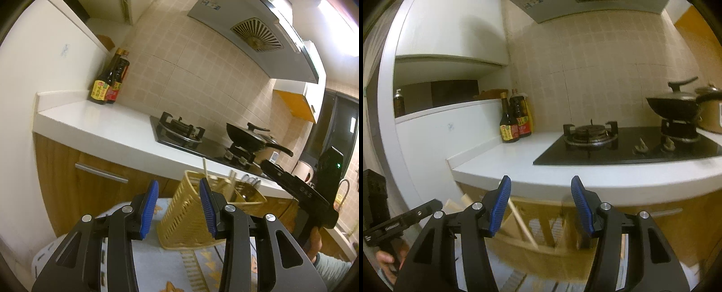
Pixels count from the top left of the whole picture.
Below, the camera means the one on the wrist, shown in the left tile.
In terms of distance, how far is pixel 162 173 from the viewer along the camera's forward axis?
32.8cm

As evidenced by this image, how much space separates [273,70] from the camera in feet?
2.644

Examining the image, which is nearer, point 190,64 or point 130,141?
point 130,141

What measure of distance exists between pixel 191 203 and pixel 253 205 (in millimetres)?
125

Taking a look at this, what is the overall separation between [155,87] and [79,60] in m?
0.537

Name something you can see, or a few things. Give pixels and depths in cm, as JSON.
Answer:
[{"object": "yellow plastic basket", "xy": [187, 221], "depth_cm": 18.3}, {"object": "pale cloth", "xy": [157, 265], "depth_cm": 17.3}]

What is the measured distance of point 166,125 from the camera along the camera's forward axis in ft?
1.994

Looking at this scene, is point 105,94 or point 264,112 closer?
point 105,94

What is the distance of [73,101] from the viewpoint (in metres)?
0.372

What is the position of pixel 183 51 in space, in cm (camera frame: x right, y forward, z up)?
(3.1, 72.8, 62.5)

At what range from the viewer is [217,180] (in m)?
0.225

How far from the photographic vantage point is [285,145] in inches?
48.19

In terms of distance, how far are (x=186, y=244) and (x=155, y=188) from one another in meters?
0.186

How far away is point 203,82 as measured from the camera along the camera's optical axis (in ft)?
2.770

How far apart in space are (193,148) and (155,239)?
0.322m

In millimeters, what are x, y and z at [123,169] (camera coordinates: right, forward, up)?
(-133, 307, -48)

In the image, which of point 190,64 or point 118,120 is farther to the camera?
point 190,64

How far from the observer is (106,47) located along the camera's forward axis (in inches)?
19.04
